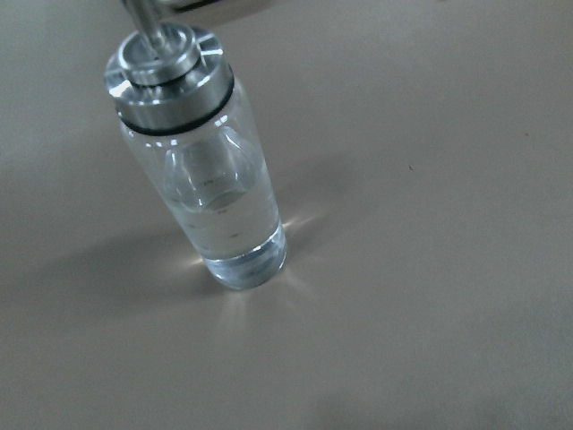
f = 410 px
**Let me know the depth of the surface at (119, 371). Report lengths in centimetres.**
27.3 centimetres

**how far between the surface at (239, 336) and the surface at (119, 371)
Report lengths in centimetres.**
8.2 centimetres

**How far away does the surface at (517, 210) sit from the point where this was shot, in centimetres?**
29.4 centimetres

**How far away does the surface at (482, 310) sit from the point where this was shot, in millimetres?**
261 millimetres

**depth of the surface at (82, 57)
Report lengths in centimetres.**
47.6 centimetres

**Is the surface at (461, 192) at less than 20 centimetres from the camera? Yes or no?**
no

